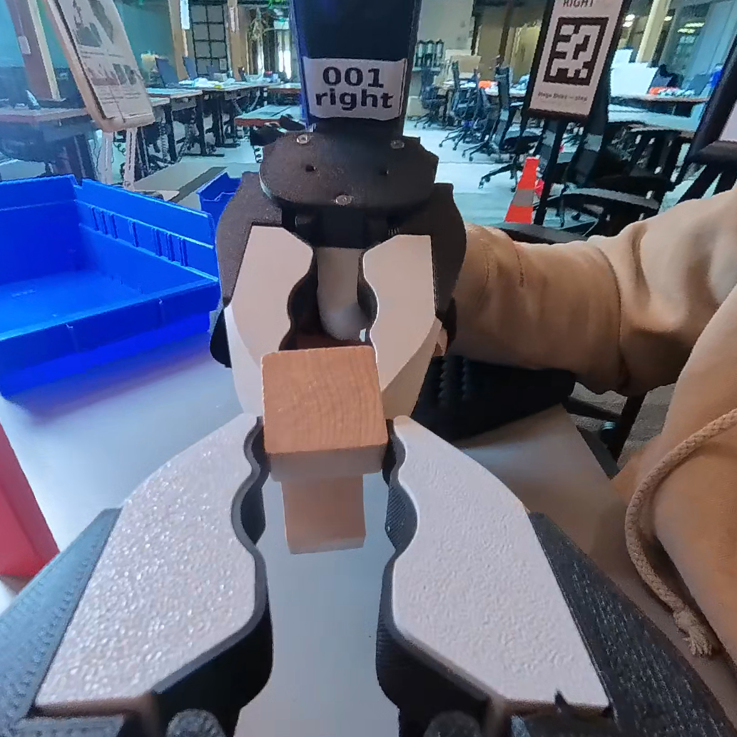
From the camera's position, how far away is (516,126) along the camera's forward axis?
5503 millimetres

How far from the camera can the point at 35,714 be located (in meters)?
0.05

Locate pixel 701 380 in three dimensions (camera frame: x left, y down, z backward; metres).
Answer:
(-0.162, 0.010, -0.264)

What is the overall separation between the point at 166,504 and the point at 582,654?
7.2 cm

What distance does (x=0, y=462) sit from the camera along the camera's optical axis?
194 millimetres

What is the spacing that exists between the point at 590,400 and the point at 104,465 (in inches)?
36.41

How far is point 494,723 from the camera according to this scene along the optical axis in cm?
5.8

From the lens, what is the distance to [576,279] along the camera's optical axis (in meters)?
0.38

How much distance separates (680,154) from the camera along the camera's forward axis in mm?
3420

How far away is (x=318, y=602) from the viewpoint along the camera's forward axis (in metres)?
0.22

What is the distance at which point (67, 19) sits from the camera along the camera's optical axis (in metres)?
0.97

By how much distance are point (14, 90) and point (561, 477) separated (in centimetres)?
516.8

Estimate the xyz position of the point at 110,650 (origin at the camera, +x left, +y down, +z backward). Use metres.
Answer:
(0.035, 0.038, -0.060)

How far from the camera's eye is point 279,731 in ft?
0.55

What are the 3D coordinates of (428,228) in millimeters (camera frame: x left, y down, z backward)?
(-22, -52, -214)

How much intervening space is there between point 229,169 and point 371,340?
5.499 feet

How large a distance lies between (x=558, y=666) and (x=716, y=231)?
357 mm
